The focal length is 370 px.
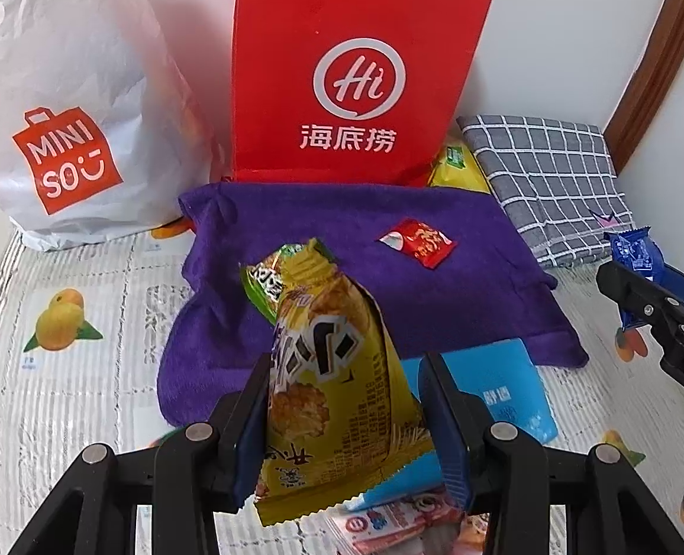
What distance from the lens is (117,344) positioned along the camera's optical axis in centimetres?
25.9

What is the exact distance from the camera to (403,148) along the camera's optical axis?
36.4cm

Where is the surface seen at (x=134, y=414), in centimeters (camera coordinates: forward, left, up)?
(22.7, 15.6, -10.3)

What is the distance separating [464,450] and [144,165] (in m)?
0.312

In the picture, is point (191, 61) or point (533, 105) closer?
point (191, 61)

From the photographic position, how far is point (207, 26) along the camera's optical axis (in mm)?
301

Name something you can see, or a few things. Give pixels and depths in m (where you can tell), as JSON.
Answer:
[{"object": "purple towel", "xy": [297, 238]}, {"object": "small red packet", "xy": [419, 243], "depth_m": 0.359}, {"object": "yellow snack packet", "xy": [333, 392], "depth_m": 0.085}, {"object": "red paper bag", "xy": [357, 67], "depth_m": 0.281}, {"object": "white Miniso bag", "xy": [55, 96]}]

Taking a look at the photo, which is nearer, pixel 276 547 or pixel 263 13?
pixel 276 547

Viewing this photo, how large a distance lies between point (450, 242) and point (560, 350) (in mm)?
163

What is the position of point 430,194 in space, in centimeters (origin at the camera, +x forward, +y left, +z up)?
(40.6, -10.2, 9.6)

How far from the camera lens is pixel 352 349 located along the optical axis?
0.083 meters

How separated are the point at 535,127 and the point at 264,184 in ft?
1.347

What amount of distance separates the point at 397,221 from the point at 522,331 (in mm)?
180

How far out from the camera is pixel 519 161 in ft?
1.471

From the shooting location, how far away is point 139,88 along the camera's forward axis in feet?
0.713

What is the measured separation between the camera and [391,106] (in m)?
0.320

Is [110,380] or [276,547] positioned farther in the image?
[110,380]

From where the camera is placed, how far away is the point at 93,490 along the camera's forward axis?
5.0 cm
